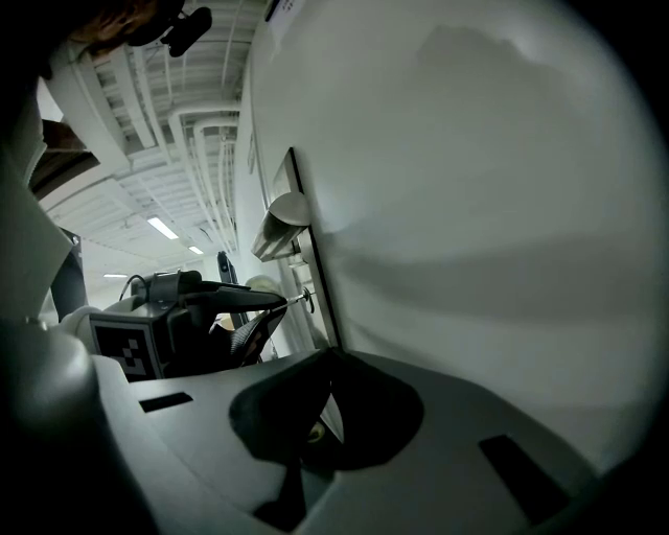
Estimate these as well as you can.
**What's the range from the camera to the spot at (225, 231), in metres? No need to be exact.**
Around 2.94 m.

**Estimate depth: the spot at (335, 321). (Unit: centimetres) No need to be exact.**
The camera is 20 cm from the spot at (335, 321).

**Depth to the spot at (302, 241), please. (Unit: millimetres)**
I'd estimate 182 mm.

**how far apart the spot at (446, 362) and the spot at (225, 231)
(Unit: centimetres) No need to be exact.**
Roughly 384 cm.

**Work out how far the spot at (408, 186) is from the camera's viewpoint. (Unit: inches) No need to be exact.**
Close to 3 in.

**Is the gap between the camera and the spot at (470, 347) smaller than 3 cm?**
Nope

